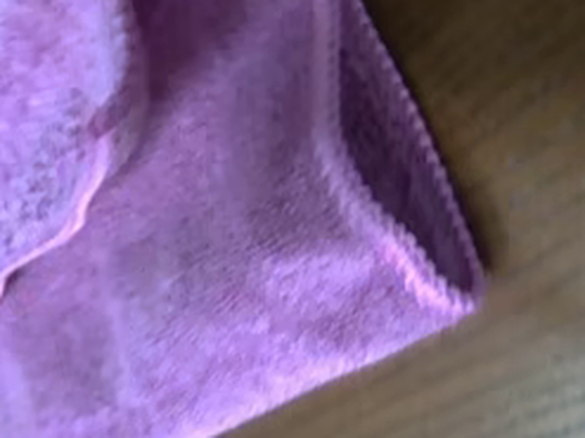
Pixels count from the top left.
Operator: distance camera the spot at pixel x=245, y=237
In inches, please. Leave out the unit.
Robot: 5.8
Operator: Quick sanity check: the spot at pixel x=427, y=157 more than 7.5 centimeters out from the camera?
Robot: Yep
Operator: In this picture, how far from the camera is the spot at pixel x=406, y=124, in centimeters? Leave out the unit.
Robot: 13.0
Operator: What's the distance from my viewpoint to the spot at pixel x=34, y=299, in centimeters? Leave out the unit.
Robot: 20.7
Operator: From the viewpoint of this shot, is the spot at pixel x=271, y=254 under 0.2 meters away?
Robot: Yep
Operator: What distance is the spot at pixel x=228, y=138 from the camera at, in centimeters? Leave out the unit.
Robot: 14.9
